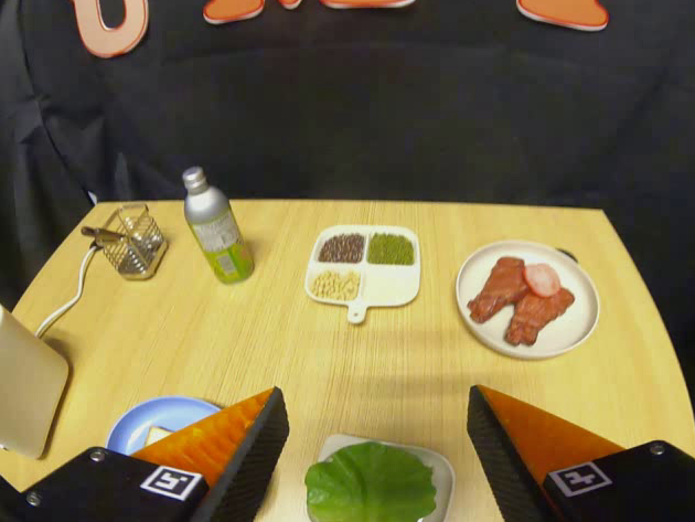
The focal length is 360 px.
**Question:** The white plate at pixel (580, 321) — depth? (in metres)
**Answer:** Looks like 0.409 m.

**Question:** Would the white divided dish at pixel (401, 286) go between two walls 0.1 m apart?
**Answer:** No.

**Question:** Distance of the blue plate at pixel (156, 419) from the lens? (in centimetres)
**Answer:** 31.4 cm from the camera.

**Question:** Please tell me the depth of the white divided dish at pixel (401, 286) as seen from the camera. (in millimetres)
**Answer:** I'd say 486 mm.

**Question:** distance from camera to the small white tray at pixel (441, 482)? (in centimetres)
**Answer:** Maybe 27.9 cm.

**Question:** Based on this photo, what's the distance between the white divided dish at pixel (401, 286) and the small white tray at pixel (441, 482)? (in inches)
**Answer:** Approximately 11.5 in.

